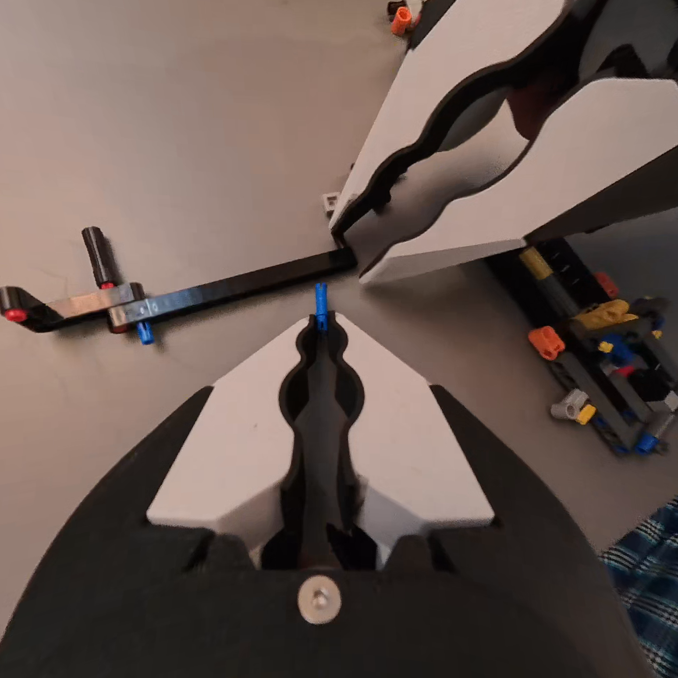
I want the one farther from the camera, the spot at x=359, y=40 or the spot at x=344, y=369. Answer in a sentence. Of the spot at x=359, y=40 and the spot at x=344, y=369, the one with the larger depth is the spot at x=359, y=40.
need distance the spot at x=359, y=40 to the spot at x=386, y=289
Answer in a sentence. The distance from the spot at x=359, y=40 to the spot at x=386, y=289 is 13.0 cm.
What's the depth of the spot at x=442, y=337 in this frame? Answer in a sentence. The spot at x=442, y=337 has a depth from the camera of 16.8 cm.
Can you tell how far the spot at x=221, y=111 is from the camera? Answer in a sentence. The picture puts the spot at x=221, y=111 at a depth of 16.2 cm.
Find the distance between the spot at x=221, y=111 and the spot at x=442, y=337. Reply in plain English. Straight-line distance, the spot at x=221, y=111 to the spot at x=442, y=337: 14.4 cm.
Can you tell me whether the spot at x=32, y=383 or the spot at x=226, y=50 is closer to the camera? Answer in a sentence. Of the spot at x=226, y=50 and the spot at x=32, y=383, the one nearer the lens is the spot at x=32, y=383.
How far do you reckon the spot at x=32, y=383 is from the spot at x=226, y=50? Answer in a sentence. The 3D distance between the spot at x=32, y=383 and the spot at x=226, y=50 comes to 16.8 cm.
